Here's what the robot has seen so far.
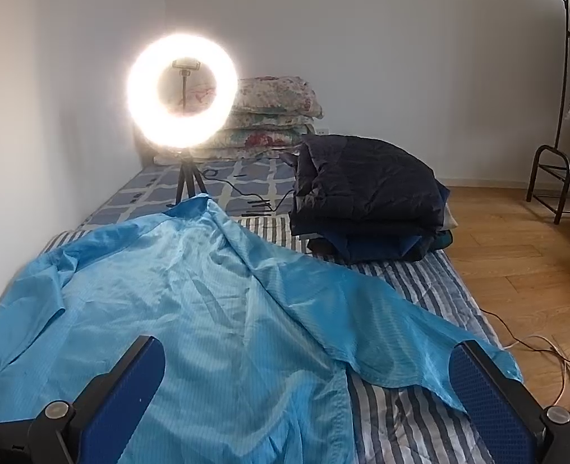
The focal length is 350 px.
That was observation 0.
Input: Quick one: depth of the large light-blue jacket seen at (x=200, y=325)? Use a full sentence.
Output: The large light-blue jacket seen at (x=200, y=325) sits 555mm from the camera.
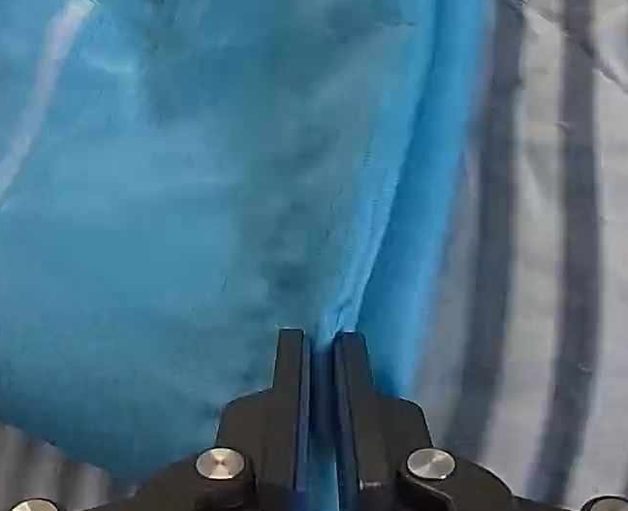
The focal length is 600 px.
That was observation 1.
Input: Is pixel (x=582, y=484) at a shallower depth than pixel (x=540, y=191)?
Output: Yes
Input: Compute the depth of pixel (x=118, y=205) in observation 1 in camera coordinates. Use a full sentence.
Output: The distance from the camera to pixel (x=118, y=205) in observation 1 comes out to 173mm.
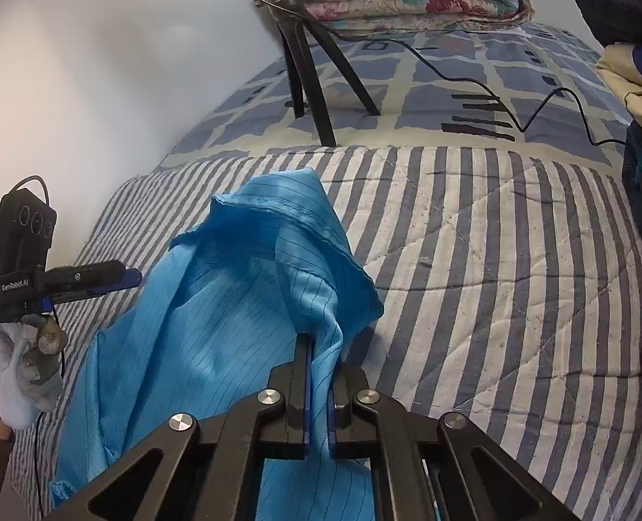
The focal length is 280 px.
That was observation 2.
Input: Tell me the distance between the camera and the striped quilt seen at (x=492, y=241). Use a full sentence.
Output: The z-distance from the camera to the striped quilt seen at (x=492, y=241) is 174mm.
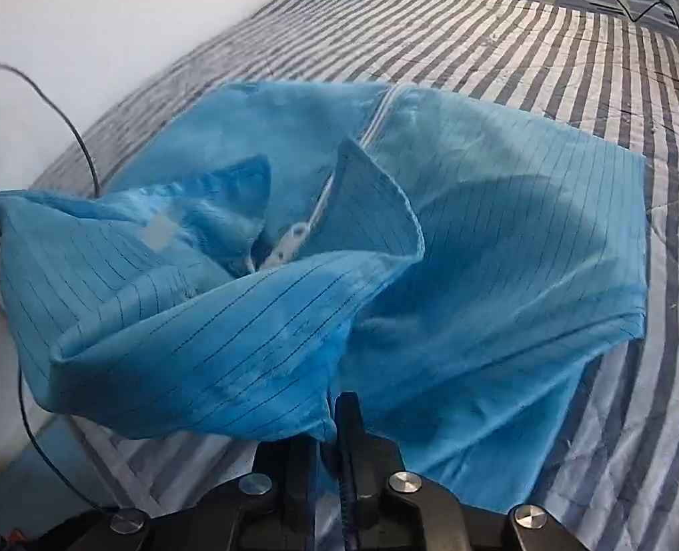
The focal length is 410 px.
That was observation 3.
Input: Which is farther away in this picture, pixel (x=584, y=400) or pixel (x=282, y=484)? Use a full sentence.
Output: When pixel (x=584, y=400) and pixel (x=282, y=484) are compared by camera distance, the farther is pixel (x=584, y=400).
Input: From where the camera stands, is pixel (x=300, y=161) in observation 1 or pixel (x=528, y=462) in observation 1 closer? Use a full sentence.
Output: Of pixel (x=300, y=161) in observation 1 and pixel (x=528, y=462) in observation 1, nearest the camera position is pixel (x=528, y=462) in observation 1.
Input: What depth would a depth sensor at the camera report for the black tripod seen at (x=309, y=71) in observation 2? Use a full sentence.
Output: Measured from the camera, the black tripod seen at (x=309, y=71) in observation 2 is 237mm away.
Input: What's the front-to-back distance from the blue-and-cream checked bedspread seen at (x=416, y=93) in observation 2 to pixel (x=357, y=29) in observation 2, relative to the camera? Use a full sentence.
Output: The distance from the camera to pixel (x=357, y=29) in observation 2 minus the distance to the blue-and-cream checked bedspread seen at (x=416, y=93) in observation 2 comes out to 303mm.
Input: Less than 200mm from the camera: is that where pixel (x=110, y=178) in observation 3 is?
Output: No
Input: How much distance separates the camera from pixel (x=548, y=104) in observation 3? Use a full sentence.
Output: Along the camera's viewing axis, pixel (x=548, y=104) in observation 3 is 337mm out.
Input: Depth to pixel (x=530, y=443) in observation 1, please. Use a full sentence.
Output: The camera sees pixel (x=530, y=443) in observation 1 at a depth of 125mm.
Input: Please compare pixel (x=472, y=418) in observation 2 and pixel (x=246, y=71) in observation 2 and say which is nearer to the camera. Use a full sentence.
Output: In the depth comparison of pixel (x=472, y=418) in observation 2 and pixel (x=246, y=71) in observation 2, the closer one is pixel (x=472, y=418) in observation 2.
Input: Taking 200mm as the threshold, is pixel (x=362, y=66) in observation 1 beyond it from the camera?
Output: No
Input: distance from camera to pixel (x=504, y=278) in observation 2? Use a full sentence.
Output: The z-distance from the camera to pixel (x=504, y=278) in observation 2 is 159mm.
